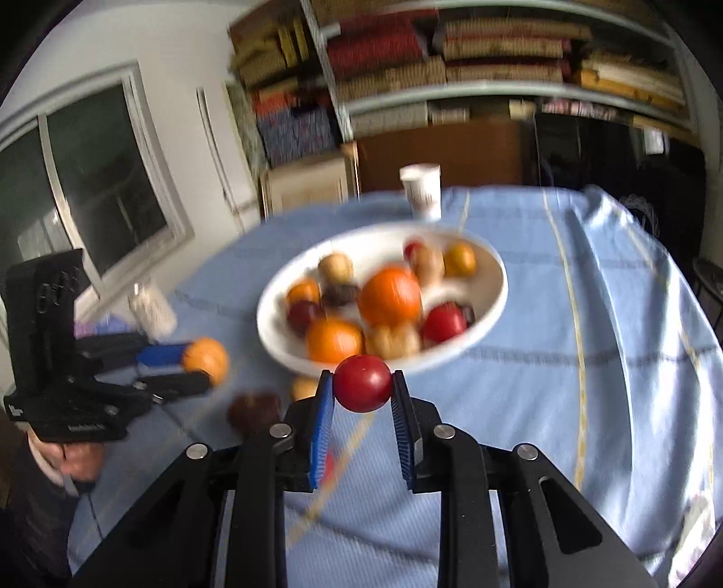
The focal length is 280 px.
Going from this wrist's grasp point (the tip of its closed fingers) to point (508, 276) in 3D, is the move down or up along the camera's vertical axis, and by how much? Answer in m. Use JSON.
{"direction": "up", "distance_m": 0.073}

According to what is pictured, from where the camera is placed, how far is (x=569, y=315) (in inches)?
8.53

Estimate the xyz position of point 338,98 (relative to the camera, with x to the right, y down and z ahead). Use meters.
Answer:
(-0.128, -1.059, 1.110)

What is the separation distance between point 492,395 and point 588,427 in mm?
81

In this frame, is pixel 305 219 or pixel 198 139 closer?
pixel 305 219

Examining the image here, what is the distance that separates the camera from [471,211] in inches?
18.12

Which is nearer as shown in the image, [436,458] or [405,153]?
[436,458]

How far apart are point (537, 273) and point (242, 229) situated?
1646mm

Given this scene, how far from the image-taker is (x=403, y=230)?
0.369 m

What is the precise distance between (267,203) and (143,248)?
795mm

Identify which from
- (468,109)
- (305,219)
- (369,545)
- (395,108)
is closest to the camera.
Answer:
(369,545)

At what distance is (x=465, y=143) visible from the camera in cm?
101.9

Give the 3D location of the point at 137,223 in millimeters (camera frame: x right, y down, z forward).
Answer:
(-1182, -442, 1045)

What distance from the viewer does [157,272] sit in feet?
3.670

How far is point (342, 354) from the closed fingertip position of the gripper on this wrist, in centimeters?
7.6

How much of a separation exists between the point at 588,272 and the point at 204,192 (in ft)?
5.433

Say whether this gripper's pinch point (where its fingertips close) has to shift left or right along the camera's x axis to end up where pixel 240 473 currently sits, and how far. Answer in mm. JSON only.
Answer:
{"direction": "left", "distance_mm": 34}

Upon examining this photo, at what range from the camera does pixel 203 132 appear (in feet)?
3.764

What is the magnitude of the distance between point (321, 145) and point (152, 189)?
98.7 cm

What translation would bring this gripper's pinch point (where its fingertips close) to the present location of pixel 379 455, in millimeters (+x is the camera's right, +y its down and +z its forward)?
(10, 63, 41)

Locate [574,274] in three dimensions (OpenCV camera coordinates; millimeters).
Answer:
(247, -39, 256)

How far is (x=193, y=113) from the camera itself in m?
1.050

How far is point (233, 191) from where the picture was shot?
1.427m

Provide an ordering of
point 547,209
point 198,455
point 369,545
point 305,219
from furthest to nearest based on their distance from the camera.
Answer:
point 305,219
point 547,209
point 369,545
point 198,455

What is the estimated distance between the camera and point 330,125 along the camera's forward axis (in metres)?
1.292

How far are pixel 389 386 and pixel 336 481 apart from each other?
0.319 feet

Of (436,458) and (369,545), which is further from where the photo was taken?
(369,545)
